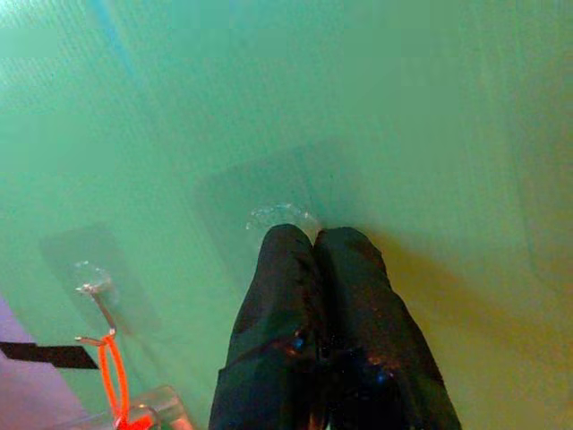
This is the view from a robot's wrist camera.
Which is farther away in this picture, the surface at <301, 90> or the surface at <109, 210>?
The surface at <109, 210>
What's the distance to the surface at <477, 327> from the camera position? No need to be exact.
4 in
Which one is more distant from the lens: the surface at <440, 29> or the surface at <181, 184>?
The surface at <181, 184>
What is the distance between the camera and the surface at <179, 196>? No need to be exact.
5 in
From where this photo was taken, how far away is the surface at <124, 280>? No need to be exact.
6 in
